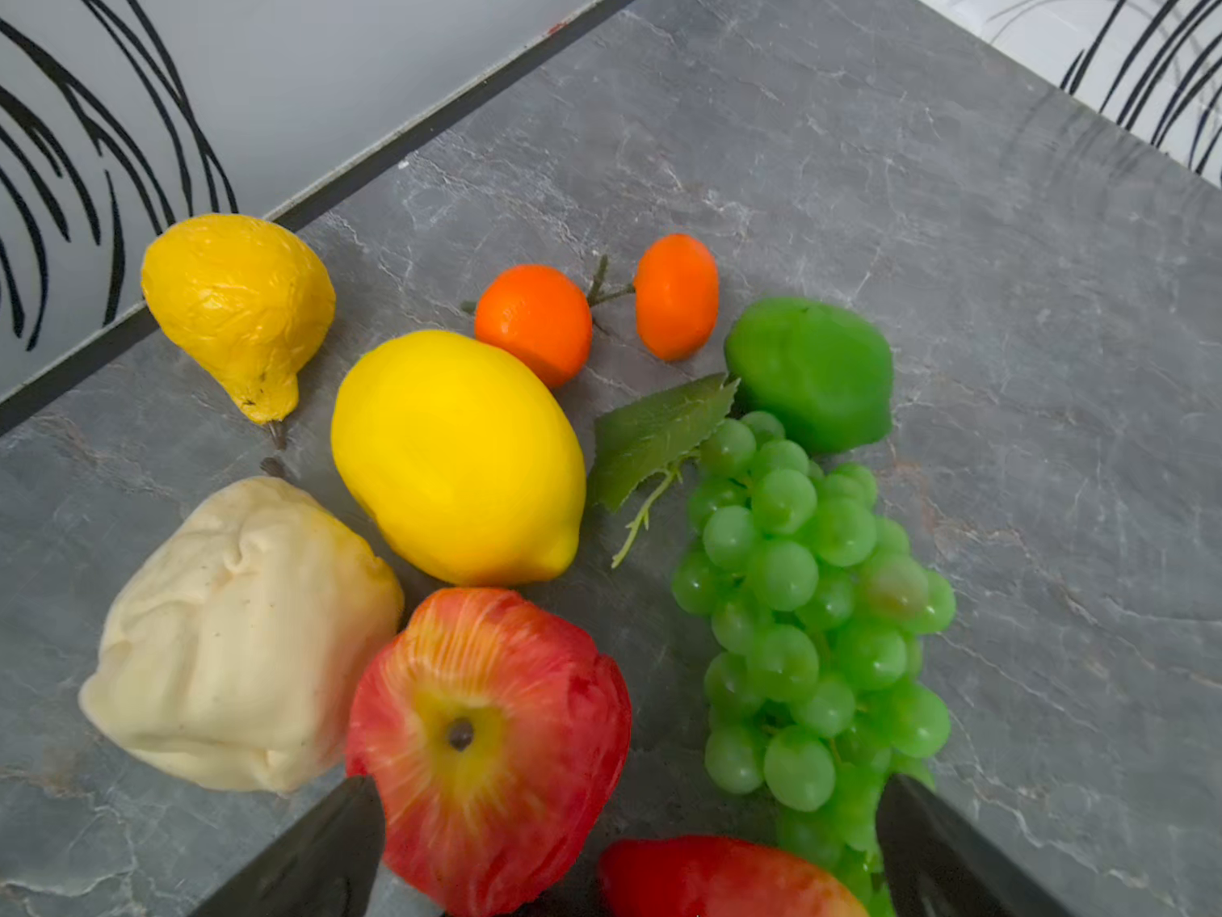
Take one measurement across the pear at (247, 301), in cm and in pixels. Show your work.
Physical size ≈ 5.1 cm
Opposite edges: (192, 357), (305, 245)
Size in pixels = sqrt((305 - 192)^2 + (357 - 245)^2) = 159 px
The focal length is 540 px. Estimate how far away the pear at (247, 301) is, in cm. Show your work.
Depth = focal length * physical size / size in pixels = 540 * 5.1 / 159 = 17.3 cm
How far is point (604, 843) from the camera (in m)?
0.171
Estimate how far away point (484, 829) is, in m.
0.114
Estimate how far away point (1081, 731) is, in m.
0.199
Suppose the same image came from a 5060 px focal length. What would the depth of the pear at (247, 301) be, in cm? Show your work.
Depth = focal length * physical size / size in pixels = 5060 * 5.1 / 159 = 162.3 cm
